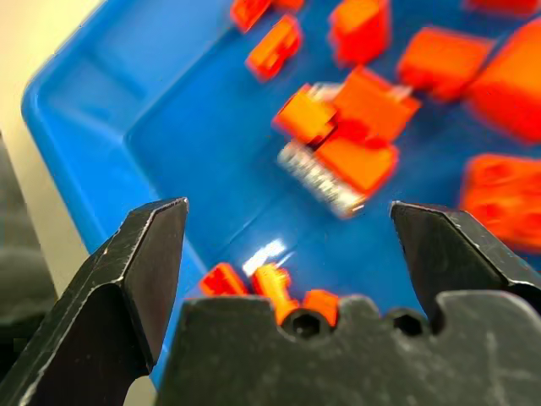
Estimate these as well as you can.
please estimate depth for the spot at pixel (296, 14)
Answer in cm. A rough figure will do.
21 cm
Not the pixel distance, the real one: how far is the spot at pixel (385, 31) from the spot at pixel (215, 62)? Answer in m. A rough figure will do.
0.11 m
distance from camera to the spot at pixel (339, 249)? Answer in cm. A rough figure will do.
16 cm
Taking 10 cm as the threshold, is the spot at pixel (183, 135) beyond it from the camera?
Yes
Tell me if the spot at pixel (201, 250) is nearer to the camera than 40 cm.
Yes
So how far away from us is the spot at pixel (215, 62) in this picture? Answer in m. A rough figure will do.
0.23 m
